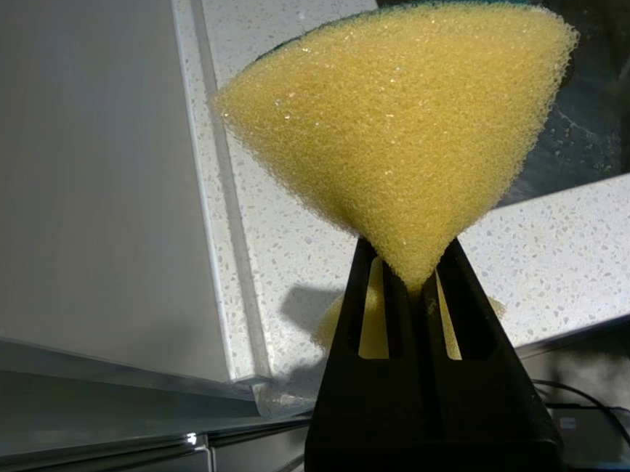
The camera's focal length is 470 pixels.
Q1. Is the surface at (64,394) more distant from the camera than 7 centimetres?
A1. Yep.

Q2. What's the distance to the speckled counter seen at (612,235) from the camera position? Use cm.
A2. The speckled counter seen at (612,235) sits about 32.2 centimetres away.

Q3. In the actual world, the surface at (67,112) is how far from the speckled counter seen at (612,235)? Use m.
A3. Close to 0.341 metres.

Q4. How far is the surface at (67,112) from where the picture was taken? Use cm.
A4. Its depth is about 18.2 centimetres.

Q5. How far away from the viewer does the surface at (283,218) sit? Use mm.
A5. Somewhere near 349 millimetres.

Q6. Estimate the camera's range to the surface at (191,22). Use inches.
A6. Around 15.8 inches.

